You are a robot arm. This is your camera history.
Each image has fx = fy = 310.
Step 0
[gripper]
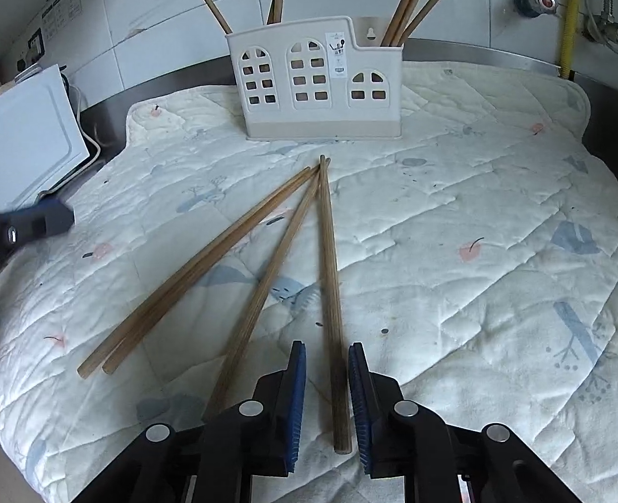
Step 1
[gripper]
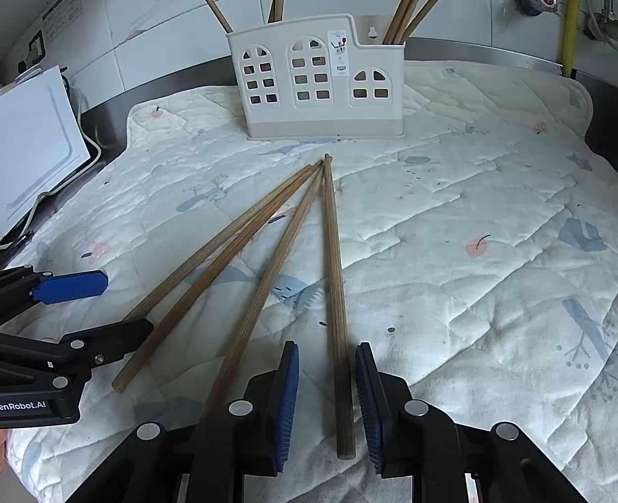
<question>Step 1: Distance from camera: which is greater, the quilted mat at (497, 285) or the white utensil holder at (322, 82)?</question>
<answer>the white utensil holder</answer>
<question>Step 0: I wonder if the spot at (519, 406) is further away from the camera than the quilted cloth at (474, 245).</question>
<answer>no</answer>
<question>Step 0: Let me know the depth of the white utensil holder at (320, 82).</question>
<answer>about 292 millimetres</answer>
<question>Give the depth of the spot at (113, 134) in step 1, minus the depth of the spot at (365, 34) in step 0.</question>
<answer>265 millimetres</answer>
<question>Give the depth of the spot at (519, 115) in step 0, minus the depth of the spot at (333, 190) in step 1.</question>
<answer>95 millimetres</answer>
